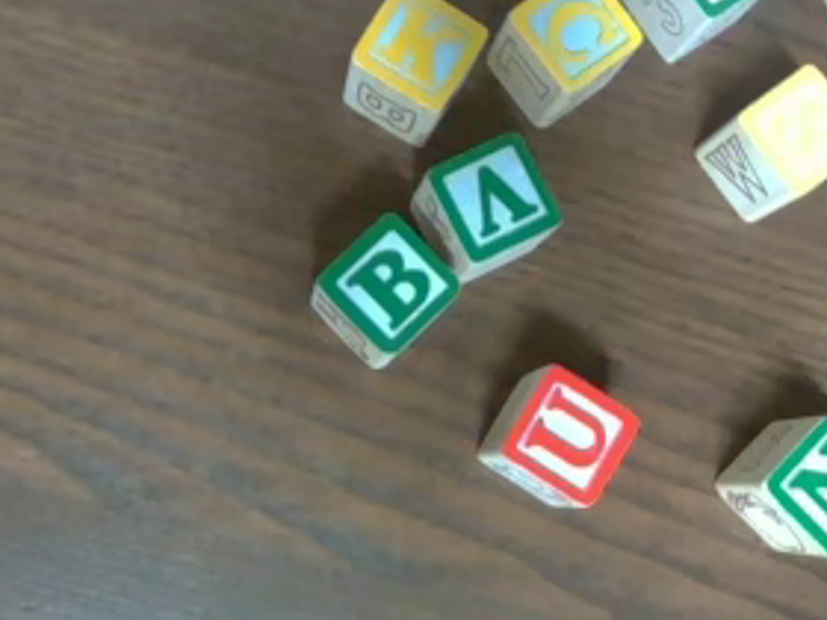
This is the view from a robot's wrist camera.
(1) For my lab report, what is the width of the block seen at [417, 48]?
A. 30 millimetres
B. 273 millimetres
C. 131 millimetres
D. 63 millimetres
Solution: A
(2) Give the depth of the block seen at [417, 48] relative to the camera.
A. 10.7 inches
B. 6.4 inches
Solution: A
